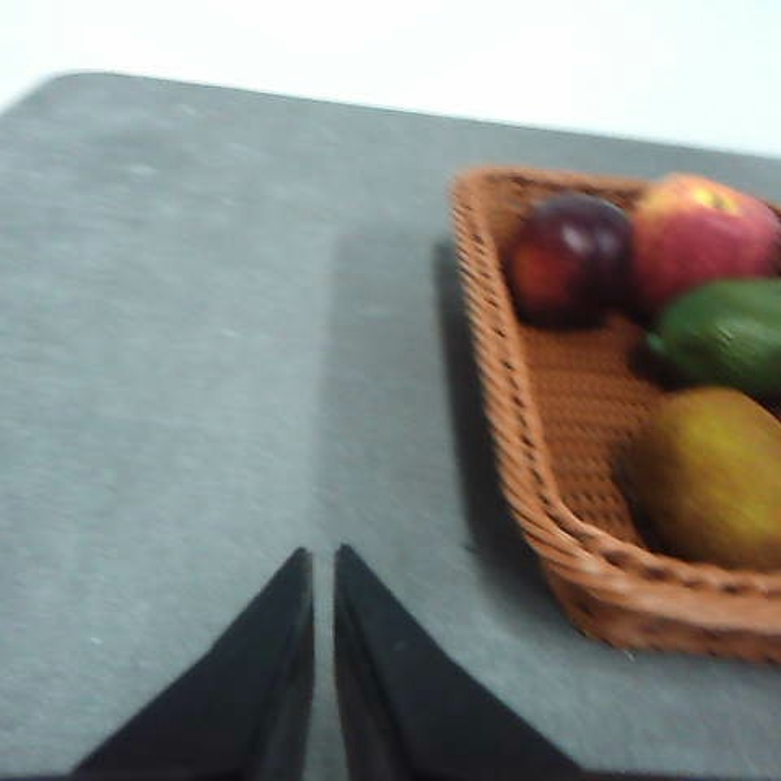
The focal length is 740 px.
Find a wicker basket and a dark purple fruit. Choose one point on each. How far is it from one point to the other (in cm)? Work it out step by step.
Wicker basket: pixel (524, 472), depth ≈ 22.2 cm
Dark purple fruit: pixel (571, 259), depth ≈ 35.3 cm
Gap across the image ≈ 10.5 cm
Depth gap = 35.3 − 22.2 = 13.1 cm
Total distance = √(gap across the image² + depth gap²) = √(10.5² + 13.1²) = 16.8 cm
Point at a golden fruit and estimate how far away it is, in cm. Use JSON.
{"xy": [728, 475], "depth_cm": 24.2}
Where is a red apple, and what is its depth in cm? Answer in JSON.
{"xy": [702, 236], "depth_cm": 35.2}
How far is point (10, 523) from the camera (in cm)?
26.1
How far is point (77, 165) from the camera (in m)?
0.513
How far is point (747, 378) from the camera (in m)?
0.319
